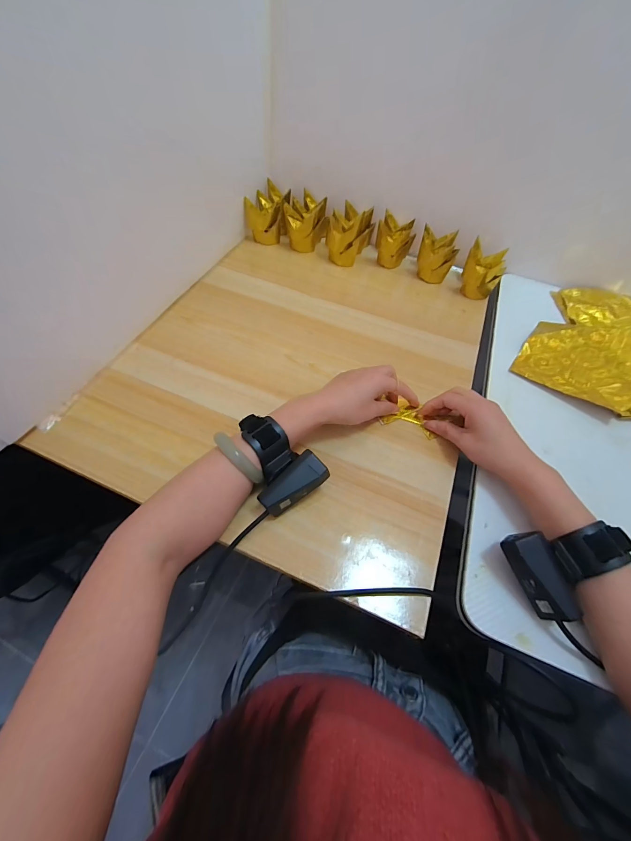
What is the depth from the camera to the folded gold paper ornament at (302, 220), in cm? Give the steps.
Edges: (304, 188), (304, 253)
Physical size across the line of sight ≈ 12.2 cm
Size in pixels = 253 - 188 = 65 px
Focal length ≈ 330 px
Depth = focal length × physical size / size in pixels = 330 × 12.2 / 65 = 61.9 cm
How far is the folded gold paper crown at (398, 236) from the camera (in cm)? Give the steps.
Edges: (388, 210), (388, 269)
Physical size across the line of sight ≈ 10.8 cm
Size in pixels = 269 - 210 = 59 px
Depth = focal length × physical size / size in pixels = 330 × 10.8 / 59 = 60.4 cm
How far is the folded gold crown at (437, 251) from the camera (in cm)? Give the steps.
Edges: (427, 225), (427, 283)
Physical size across the line of sight ≈ 10.3 cm
Size in pixels = 283 - 225 = 58 px
Depth = focal length × physical size / size in pixels = 330 × 10.3 / 58 = 58.6 cm
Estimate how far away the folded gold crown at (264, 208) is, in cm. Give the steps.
Edges: (267, 178), (267, 245)
Physical size across the line of sight ≈ 12.7 cm
Size in pixels = 245 - 178 = 67 px
Depth = focal length × physical size / size in pixels = 330 × 12.7 / 67 = 62.6 cm
